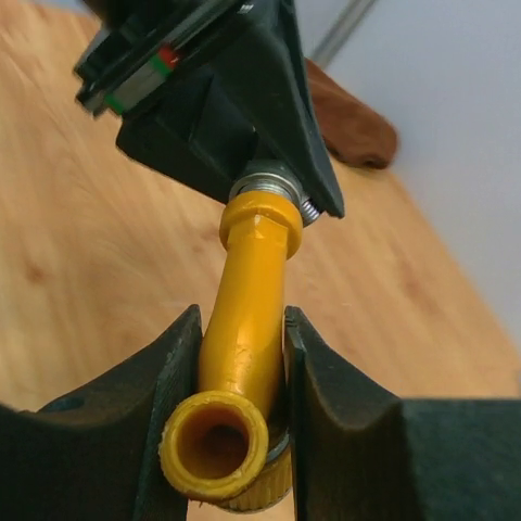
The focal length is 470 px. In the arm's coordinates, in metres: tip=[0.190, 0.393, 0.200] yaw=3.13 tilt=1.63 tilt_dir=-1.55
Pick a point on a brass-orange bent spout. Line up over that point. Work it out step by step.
Brass-orange bent spout: at (216, 431)
Spot straight below the gripper: (246, 319)
Offset right in the picture ≈ -0.016 m
Offset up in the picture ≈ -0.048 m
Picture right, in the arm's axes = (cos(yaw), sin(yaw)) = (cos(3.13), sin(3.13)) = (-1.000, 0.012)
Picture up, in the arm's axes = (-sin(yaw), cos(yaw)) = (-0.012, -1.000)
Move = offset right × picture right + offset up × picture up = -0.016 × (-1.000, 0.012) + (-0.048) × (-0.012, -1.000) = (0.017, 0.048) m
Target = tip + move = (0.190, 0.393) + (0.017, 0.048) = (0.207, 0.441) m
Length of the move = √(0.017² + 0.048²) = 0.051 m
Lined up before moving (within 0.02 m)? 0.051 ≥ 0.02, so no
